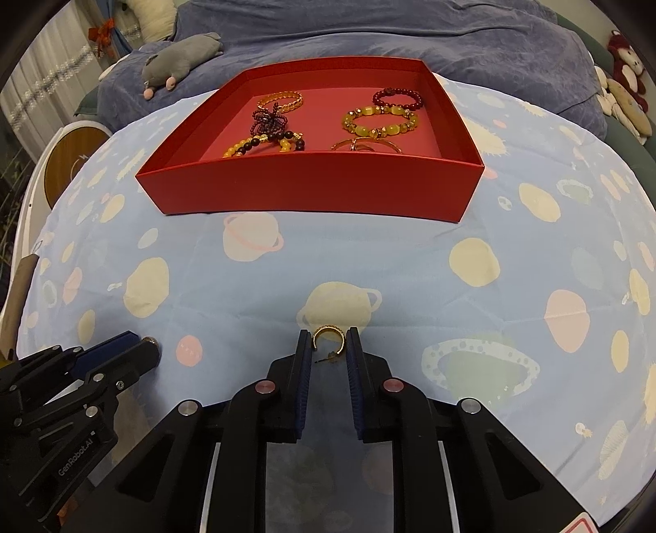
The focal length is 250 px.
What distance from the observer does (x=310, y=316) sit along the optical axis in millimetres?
134

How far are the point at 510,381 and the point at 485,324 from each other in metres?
0.036

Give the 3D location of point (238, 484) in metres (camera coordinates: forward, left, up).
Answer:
(0.040, 0.021, -0.047)

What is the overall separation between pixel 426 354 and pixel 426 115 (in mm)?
243

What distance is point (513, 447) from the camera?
0.041 meters

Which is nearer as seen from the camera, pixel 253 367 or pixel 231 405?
pixel 231 405

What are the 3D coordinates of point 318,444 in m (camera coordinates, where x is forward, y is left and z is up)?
(0.102, 0.005, -0.081)

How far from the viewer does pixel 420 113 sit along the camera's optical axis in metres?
0.222

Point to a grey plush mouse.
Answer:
(181, 58)

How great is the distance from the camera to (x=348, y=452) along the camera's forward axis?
9.9cm

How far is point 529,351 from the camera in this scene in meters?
0.107

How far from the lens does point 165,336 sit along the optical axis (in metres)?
0.136

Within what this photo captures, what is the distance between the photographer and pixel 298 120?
0.765 ft

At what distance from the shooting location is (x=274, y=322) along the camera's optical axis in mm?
134

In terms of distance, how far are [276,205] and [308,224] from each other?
0.026 meters

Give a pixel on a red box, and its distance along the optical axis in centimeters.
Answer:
[312, 185], 14.4 centimeters

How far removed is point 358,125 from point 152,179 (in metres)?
0.180

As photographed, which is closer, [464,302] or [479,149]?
[464,302]

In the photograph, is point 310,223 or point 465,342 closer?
point 465,342
